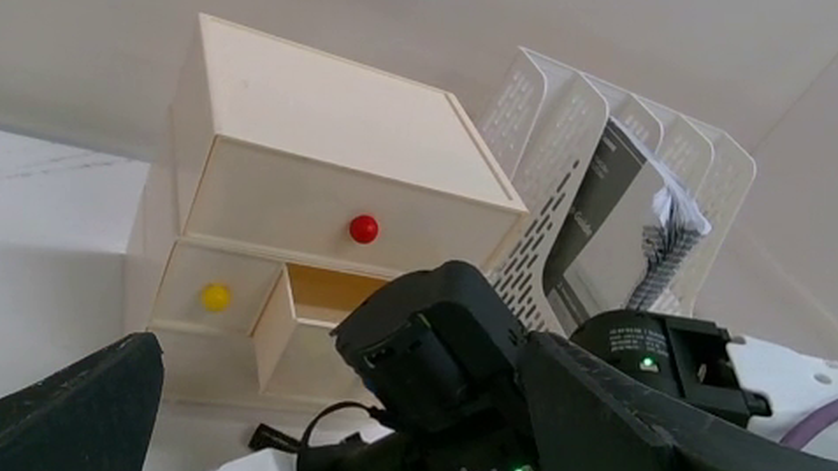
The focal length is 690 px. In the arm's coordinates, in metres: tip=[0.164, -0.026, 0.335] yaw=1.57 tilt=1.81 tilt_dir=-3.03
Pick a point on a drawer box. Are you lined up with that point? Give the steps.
Drawer box: at (299, 139)
Spot straight below the gripper: below the picture
Offset right in the picture ≈ 0.001 m
Offset up in the picture ≈ 0.276 m
Picture right, in the arm's axes = (cos(yaw), sin(yaw)) = (cos(1.57), sin(1.57)) = (0.001, 1.000)
Picture up, in the arm's axes = (-sin(yaw), cos(yaw)) = (-1.000, 0.001)
Move = offset right · picture right + offset up · picture up = 0.001 · (0.001, 1.000) + 0.276 · (-1.000, 0.001) = (-0.276, 0.001) m
Goal = tip + move = (0.164, -0.026) + (-0.276, 0.001) = (-0.112, -0.025) m
Length of the move = √((-0.276)² + 0.001²) = 0.276 m
Lined up (within 0.02 m)? 0.276 ≥ 0.02, so no
